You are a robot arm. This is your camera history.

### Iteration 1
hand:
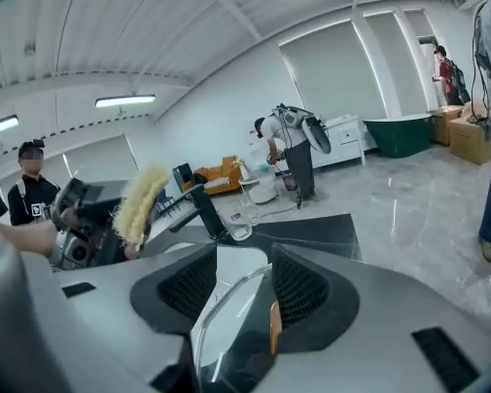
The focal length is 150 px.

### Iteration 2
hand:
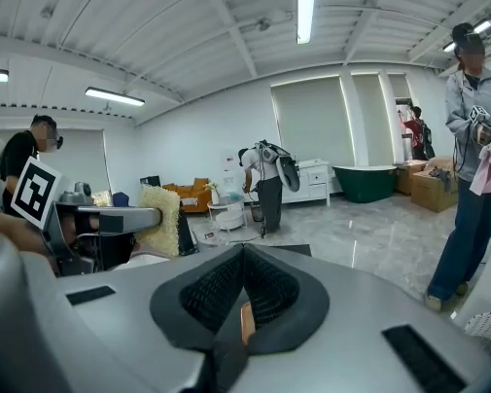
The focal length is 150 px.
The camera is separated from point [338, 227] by 1.7 meters.
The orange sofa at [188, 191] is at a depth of 3.3 meters.
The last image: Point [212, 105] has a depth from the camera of 2.9 meters.
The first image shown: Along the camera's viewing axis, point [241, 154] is 3.2 meters out.
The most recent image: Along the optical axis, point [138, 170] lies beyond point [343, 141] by 1.2 meters.
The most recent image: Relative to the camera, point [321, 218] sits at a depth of 2.0 meters.
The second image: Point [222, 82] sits 2.5 meters from the camera.
